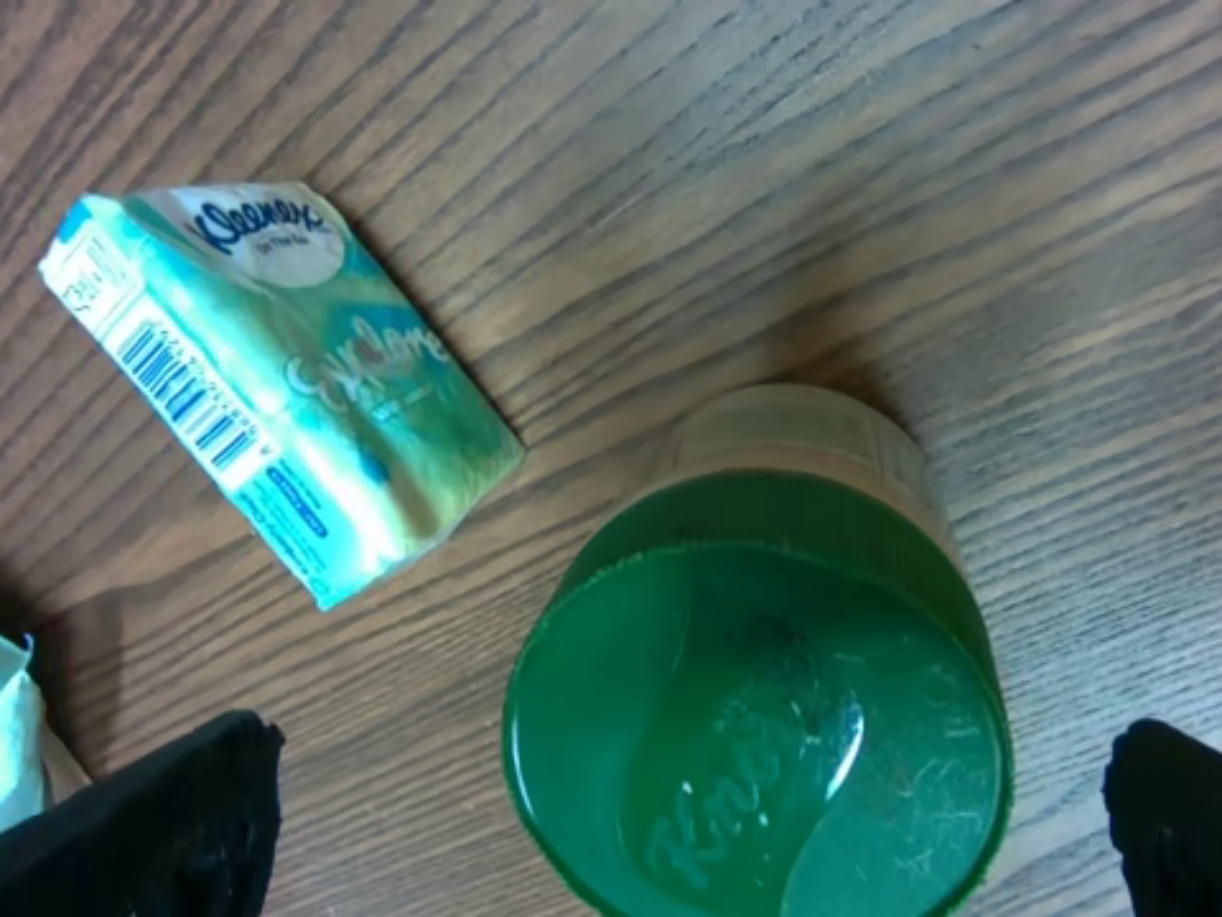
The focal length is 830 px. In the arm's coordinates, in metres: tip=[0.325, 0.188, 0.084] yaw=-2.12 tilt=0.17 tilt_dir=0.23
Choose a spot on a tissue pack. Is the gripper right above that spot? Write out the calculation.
Tissue pack: at (286, 383)
Going straight down, the gripper lands at: (720, 726)
Error right in the picture ≈ -0.078 m
Error up in the picture ≈ 0.031 m
Picture right, in the arm's axes = (cos(yaw), sin(yaw)) = (cos(-2.12), sin(-2.12)) = (-0.522, -0.853)
Picture up, in the arm's axes = (-sin(yaw), cos(yaw)) = (0.853, -0.522)
Move = error right × picture right + error up × picture up = -0.078 × (-0.522, -0.853) + 0.031 × (0.853, -0.522) = (0.067, 0.050) m
Goal = tip + move = (0.325, 0.188) + (0.067, 0.050) = (0.392, 0.238) m
Length of the move = √(0.067² + 0.050²) = 0.084 m
Lined up (within 0.02 m)? 0.084 ≥ 0.02, so no
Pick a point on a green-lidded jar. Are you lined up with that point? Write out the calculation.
Green-lidded jar: at (762, 689)
Going straight down, the gripper lands at: (720, 726)
Error right in the picture ≈ 0.005 m
Error up in the picture ≈ 0.005 m
Picture right, in the arm's axes = (cos(yaw), sin(yaw)) = (cos(-2.12), sin(-2.12)) = (-0.522, -0.853)
Picture up, in the arm's axes = (-sin(yaw), cos(yaw)) = (0.853, -0.522)
Move = error right × picture right + error up × picture up = 0.005 × (-0.522, -0.853) + 0.005 × (0.853, -0.522) = (0.002, -0.007) m
Goal = tip + move = (0.325, 0.188) + (0.002, -0.007) = (0.327, 0.181) m
Length of the move = √(0.002² + (-0.007)²) = 0.007 m
Lined up (within 0.02 m)? 0.007 < 0.02, so yes
